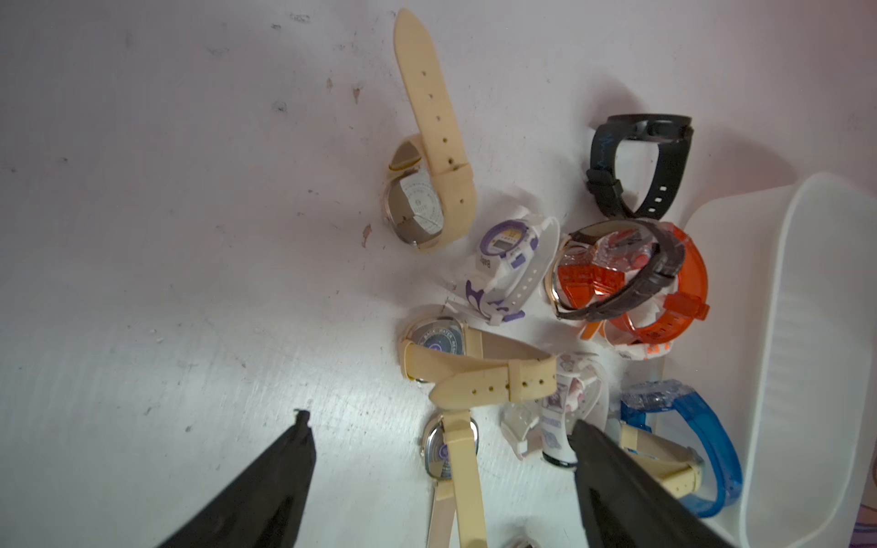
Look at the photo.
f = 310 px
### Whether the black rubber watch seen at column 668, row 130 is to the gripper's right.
yes

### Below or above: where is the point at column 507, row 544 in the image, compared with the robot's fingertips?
below

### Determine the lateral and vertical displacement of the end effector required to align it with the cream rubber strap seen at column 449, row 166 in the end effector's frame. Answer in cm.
right 0.3 cm / up 6.9 cm

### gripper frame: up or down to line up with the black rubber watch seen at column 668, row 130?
up

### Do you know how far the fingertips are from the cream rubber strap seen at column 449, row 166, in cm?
8.7 cm

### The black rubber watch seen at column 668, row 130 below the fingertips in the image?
no

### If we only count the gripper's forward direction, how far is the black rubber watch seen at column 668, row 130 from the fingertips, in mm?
124 mm

